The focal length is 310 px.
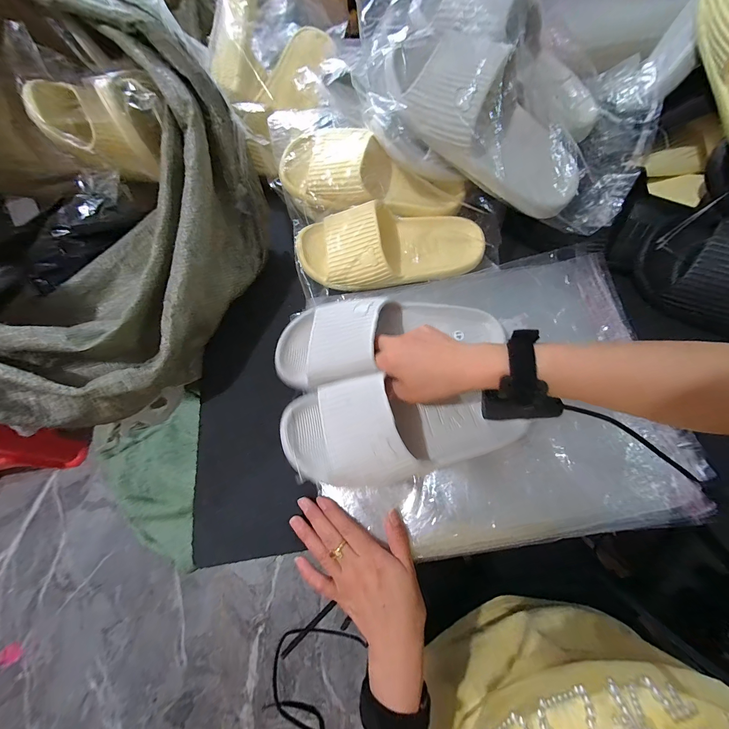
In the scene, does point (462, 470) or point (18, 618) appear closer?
point (462, 470)

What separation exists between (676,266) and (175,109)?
621mm

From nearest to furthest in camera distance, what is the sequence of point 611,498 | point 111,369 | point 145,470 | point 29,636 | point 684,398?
point 684,398
point 611,498
point 111,369
point 145,470
point 29,636

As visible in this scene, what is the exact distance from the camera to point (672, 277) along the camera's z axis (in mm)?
388

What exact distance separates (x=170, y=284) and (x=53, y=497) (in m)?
1.298

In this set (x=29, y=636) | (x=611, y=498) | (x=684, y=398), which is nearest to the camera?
(x=684, y=398)

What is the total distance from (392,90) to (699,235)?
403 millimetres

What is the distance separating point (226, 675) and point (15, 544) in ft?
2.827

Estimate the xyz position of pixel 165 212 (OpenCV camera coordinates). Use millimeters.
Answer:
(-217, -165, 338)

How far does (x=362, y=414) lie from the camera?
300 mm

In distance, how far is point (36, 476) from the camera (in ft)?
3.617

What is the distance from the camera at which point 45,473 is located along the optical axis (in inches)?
43.87

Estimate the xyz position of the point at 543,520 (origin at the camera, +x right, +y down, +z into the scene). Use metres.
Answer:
(0.181, 0.158, 0.313)

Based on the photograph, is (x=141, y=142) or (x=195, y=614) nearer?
(x=141, y=142)

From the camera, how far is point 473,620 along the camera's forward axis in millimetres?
404

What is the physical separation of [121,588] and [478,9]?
5.132 feet

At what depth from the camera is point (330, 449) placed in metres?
0.309

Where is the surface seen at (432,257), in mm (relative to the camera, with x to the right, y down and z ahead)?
(94, -148, 427)

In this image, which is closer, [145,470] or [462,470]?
[462,470]

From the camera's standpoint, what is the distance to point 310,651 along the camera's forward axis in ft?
3.055

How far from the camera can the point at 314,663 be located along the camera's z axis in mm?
923

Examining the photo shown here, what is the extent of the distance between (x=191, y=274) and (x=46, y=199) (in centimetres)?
30.8

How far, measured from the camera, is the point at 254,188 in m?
0.451
